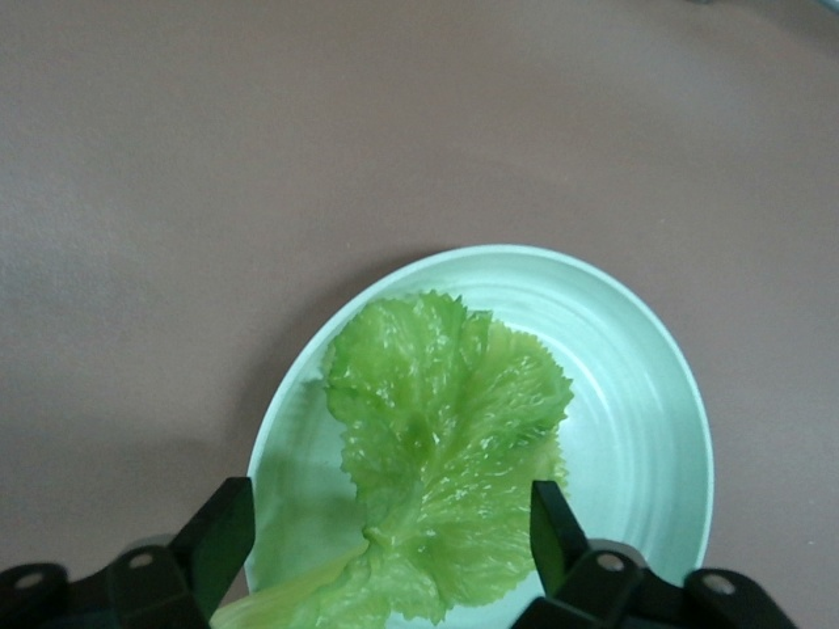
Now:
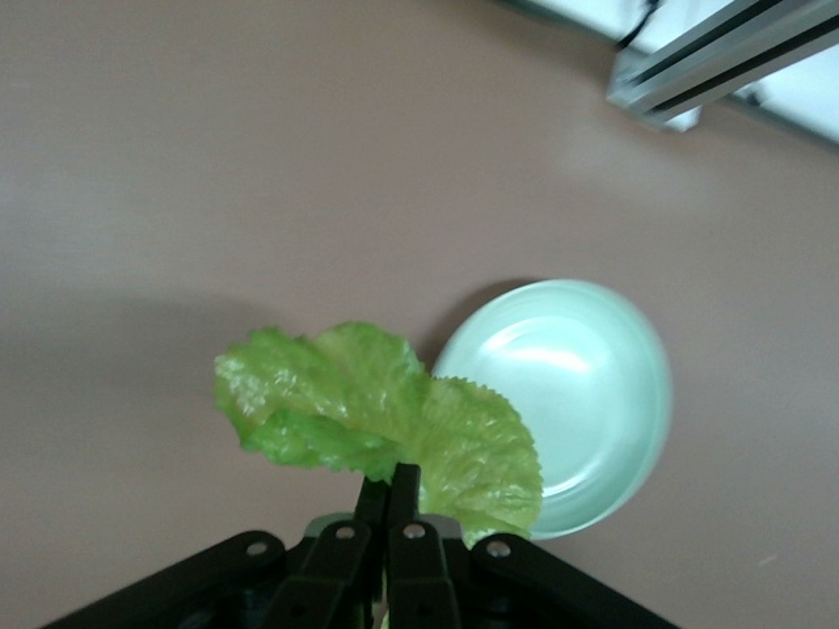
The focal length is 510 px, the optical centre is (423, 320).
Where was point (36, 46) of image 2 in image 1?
out of view
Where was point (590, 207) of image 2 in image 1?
[563, 104]
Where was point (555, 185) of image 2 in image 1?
[501, 58]
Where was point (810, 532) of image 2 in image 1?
out of view
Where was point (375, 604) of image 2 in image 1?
on the gripper
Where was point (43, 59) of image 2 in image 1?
out of view
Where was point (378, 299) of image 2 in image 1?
[145, 233]
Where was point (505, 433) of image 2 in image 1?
moved
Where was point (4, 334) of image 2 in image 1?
out of view
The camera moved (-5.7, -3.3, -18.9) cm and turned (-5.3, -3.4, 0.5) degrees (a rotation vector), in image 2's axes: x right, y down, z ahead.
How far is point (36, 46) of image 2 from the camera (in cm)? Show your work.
Match in image 1: out of view, so can't triangulate
Depth ~ 31.3 cm
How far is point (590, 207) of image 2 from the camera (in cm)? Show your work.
Match in image 1: (563, 104)
Lens distortion: small
With the camera's turn undone = (563, 104) rotated by (5.3, 3.4, -0.5) degrees = (601, 40)
Parallax in y = 40 - 207 = -167 px
Pixels from centre = 40 - 320 = -280 px
Depth = (focal length * move down - pixels from centre * move ahead) / parallax = (510 * (-3.3) - (-280) * (-18.9)) / (-167) = (-1683 - 5292) / (-167) = -6975 / (-167) = 41.8 cm
